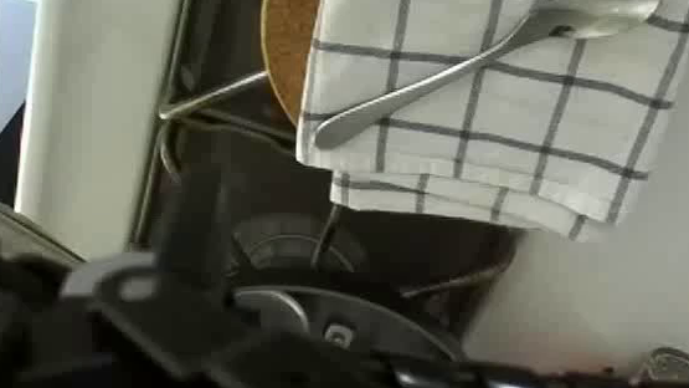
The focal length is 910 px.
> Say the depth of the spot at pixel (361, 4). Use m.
The camera is 0.390 m from the spot at pixel (361, 4).
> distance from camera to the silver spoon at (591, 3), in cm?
35.9 cm.
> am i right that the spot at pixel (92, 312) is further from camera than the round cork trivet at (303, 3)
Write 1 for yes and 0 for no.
0
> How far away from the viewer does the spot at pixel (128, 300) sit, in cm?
That's 11.3 cm.
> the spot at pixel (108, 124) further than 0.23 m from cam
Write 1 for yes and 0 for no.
1
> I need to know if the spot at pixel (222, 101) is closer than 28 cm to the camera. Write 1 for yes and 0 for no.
0
